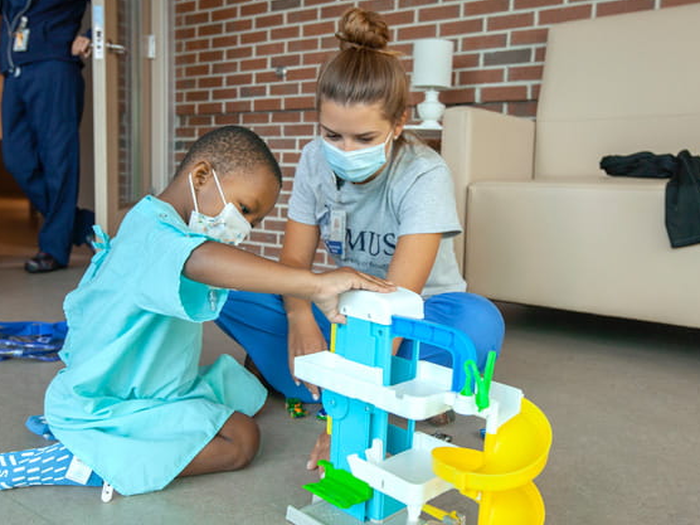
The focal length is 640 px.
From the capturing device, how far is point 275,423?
4.10ft

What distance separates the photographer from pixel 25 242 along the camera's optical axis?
4029mm

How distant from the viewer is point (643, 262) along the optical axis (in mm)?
1749

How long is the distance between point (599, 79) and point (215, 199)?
1.67 m

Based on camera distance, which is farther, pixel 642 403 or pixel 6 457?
pixel 642 403

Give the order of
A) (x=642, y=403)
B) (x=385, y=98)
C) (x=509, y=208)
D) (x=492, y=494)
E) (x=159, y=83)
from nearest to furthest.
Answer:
1. (x=492, y=494)
2. (x=385, y=98)
3. (x=642, y=403)
4. (x=509, y=208)
5. (x=159, y=83)

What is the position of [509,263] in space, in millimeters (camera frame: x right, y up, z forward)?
(488, -4, 1970)

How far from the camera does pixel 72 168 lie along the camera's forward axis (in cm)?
293

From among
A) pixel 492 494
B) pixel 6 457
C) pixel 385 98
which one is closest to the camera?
pixel 492 494

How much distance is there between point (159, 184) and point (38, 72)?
81 cm

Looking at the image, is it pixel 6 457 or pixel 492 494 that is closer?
pixel 492 494

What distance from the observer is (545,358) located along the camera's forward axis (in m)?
1.78

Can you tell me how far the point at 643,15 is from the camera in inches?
84.2

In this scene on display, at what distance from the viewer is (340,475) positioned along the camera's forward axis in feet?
2.71

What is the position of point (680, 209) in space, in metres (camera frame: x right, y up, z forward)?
(0.84, 0.14, 1.65)

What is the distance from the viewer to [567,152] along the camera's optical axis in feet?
7.35

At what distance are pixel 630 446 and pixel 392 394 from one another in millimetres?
697

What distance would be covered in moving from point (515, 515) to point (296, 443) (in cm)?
53

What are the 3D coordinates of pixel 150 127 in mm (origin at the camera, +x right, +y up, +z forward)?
(-1067, 720, 3408)

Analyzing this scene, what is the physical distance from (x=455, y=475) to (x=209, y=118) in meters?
3.13

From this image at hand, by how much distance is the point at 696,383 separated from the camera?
1.59 m

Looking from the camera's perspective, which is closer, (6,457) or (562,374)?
(6,457)

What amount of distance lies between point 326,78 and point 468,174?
96cm
